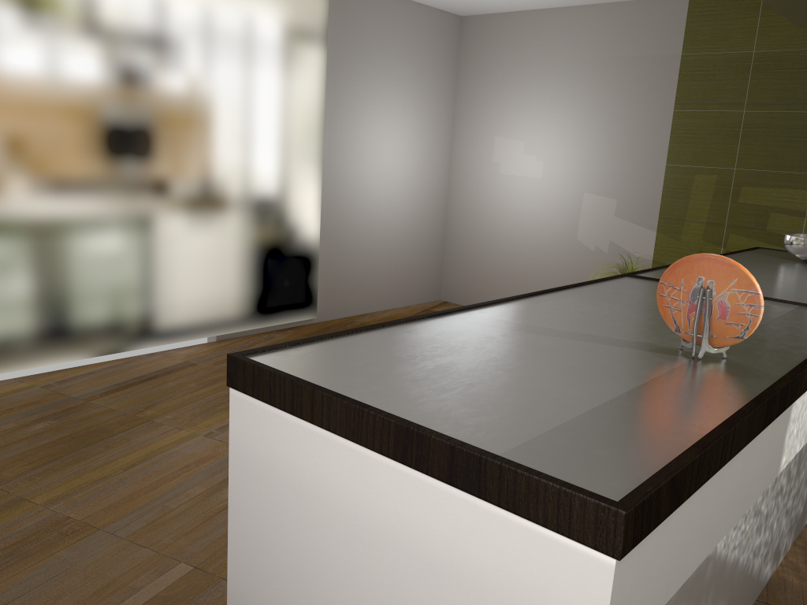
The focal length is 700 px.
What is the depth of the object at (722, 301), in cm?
126.4
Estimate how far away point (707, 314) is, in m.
1.237
